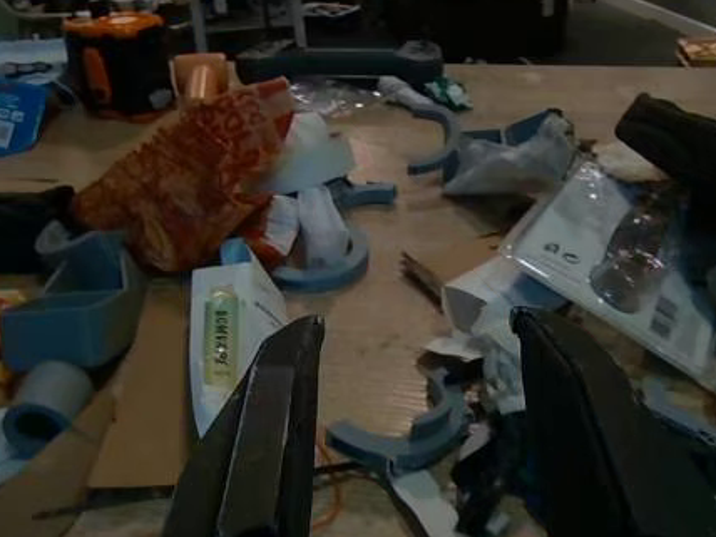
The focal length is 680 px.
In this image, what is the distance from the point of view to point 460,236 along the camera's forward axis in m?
0.424

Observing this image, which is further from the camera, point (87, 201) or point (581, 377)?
point (87, 201)

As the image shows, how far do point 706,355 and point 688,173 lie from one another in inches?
4.32

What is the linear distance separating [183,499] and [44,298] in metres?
0.300

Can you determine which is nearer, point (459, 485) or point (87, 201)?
point (459, 485)

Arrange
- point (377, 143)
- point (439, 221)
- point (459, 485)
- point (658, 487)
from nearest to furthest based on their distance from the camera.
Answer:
1. point (658, 487)
2. point (459, 485)
3. point (439, 221)
4. point (377, 143)

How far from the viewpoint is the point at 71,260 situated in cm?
37.2

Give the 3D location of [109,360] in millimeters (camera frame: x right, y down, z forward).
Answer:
(-114, 42, 315)

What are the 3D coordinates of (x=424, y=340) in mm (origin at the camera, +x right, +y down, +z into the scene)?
(33, 36, 344)

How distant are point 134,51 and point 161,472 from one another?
443mm

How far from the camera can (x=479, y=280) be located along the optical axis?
0.340 metres

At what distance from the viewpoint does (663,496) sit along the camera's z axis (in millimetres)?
70

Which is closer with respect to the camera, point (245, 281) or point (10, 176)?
point (245, 281)

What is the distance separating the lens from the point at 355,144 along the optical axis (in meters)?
0.556

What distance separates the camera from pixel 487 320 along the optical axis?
0.314 m

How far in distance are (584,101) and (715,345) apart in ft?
1.220

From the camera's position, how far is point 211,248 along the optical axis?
1.229 feet

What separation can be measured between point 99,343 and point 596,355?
0.263 metres

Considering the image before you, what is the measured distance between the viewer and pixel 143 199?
1.294 feet

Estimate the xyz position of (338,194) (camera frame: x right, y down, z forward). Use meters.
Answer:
(-0.013, -0.049, 0.447)

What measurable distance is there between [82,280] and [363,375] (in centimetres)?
17.0

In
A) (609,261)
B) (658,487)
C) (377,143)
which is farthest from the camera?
(377,143)

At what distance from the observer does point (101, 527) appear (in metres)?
0.258
